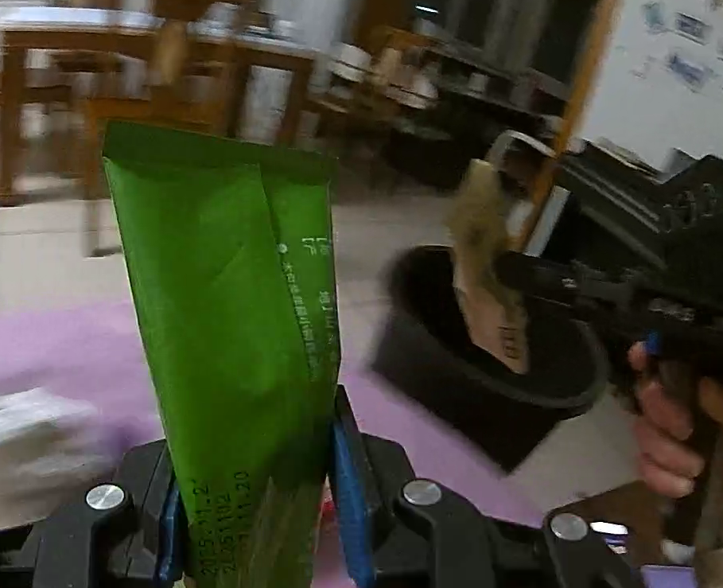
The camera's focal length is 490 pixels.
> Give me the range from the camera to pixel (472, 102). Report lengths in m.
Roughly 3.43 m.
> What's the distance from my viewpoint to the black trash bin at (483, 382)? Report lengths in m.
It's roughly 0.41 m from the lens.
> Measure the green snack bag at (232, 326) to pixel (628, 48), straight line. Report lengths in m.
2.65 m
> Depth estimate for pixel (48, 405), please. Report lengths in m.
Pixel (48, 405) sits about 0.23 m away.
